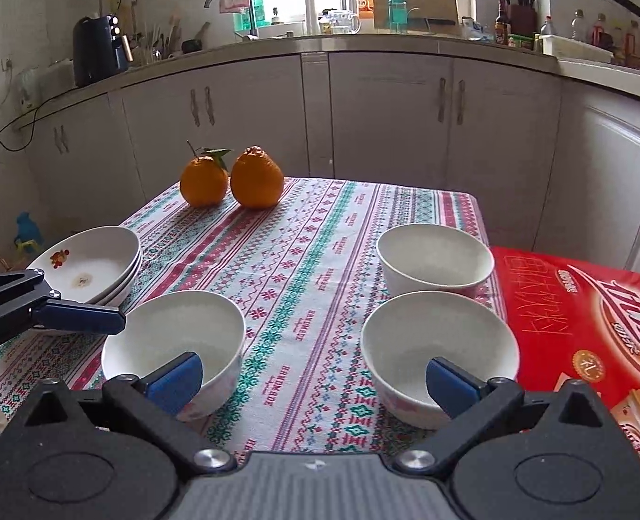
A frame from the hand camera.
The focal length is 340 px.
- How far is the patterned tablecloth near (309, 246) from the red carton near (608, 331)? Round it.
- about 37 cm
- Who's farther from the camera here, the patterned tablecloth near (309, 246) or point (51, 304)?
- the patterned tablecloth near (309, 246)
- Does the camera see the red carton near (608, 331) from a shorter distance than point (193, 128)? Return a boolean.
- true
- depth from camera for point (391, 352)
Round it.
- about 25 cm
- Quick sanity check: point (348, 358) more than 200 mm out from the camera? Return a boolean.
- true
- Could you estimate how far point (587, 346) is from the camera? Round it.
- about 27 cm
